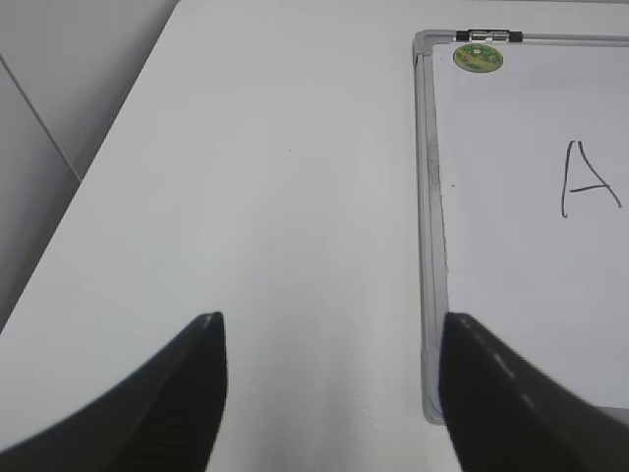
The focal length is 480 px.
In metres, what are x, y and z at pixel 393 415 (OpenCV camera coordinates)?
(0.054, 0.133, 0.330)

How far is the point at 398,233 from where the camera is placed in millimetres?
420

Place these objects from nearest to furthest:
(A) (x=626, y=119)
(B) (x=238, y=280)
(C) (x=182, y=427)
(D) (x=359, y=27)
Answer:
(C) (x=182, y=427)
(B) (x=238, y=280)
(A) (x=626, y=119)
(D) (x=359, y=27)

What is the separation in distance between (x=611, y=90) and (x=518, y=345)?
0.327 meters

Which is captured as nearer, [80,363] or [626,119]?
[80,363]

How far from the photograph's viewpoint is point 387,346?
0.359 metres

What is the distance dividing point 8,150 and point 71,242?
4.26 inches

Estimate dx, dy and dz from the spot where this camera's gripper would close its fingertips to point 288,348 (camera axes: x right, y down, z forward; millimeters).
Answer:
(-22, 61, 242)

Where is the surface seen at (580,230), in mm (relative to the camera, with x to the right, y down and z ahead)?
(225, 9, 413)

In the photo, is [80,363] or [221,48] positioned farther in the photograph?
[221,48]

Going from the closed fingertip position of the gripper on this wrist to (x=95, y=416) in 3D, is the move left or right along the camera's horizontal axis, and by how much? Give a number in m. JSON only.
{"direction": "left", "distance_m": 0.037}

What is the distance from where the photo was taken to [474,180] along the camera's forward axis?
17.78 inches

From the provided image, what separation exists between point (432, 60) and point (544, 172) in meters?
0.193

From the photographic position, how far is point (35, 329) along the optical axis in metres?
0.380

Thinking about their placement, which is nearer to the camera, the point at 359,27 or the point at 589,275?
the point at 589,275

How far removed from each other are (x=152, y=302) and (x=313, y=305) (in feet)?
0.423

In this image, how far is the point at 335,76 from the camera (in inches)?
21.97

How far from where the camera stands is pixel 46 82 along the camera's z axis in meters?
0.484

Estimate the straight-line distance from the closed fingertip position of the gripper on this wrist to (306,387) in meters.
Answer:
0.239

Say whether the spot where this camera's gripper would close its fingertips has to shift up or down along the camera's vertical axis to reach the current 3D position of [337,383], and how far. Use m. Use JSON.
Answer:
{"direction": "down", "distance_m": 0.081}

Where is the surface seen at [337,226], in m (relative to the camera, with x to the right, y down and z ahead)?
(0.020, 0.006, 0.428)

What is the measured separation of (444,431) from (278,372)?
120mm

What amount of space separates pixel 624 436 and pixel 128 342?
35.9 cm

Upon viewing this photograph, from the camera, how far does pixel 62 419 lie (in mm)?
337

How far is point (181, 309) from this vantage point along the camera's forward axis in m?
0.385

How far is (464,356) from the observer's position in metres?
0.101

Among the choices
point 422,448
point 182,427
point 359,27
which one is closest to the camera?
point 182,427
